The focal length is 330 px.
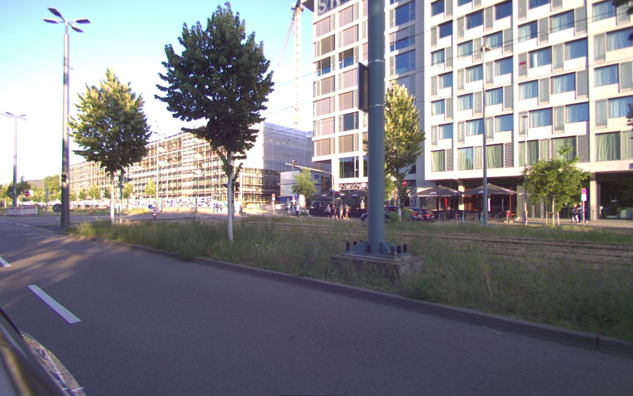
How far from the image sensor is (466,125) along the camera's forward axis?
3568 cm

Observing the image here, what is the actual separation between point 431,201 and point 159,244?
116ft

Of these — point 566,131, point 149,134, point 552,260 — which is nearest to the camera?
point 552,260

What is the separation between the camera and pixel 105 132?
16176 millimetres

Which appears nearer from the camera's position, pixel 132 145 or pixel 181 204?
pixel 132 145

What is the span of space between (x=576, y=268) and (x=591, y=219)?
32.2 metres

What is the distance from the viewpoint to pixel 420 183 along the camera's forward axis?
40.6m

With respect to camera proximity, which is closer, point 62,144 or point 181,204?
point 62,144

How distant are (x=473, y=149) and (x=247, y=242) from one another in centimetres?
3247

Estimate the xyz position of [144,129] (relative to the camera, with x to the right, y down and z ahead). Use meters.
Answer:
(-8.79, -3.45, 17.32)

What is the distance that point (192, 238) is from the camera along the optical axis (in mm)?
9771

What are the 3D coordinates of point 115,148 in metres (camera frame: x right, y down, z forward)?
(-9.57, -2.31, 16.02)

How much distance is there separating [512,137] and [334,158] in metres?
23.6

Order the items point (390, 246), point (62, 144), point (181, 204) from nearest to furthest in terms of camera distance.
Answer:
point (390, 246) → point (62, 144) → point (181, 204)

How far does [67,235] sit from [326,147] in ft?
127

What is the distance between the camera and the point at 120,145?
56.0 feet

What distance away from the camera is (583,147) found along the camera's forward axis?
2896cm

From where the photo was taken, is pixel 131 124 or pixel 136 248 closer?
pixel 136 248

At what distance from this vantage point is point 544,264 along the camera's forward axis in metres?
6.10

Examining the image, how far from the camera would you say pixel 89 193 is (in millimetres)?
74678

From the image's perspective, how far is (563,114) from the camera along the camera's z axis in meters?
30.1

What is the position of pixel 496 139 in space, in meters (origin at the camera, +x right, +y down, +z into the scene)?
(18.79, -5.65, 33.45)

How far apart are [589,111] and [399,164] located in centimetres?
2285
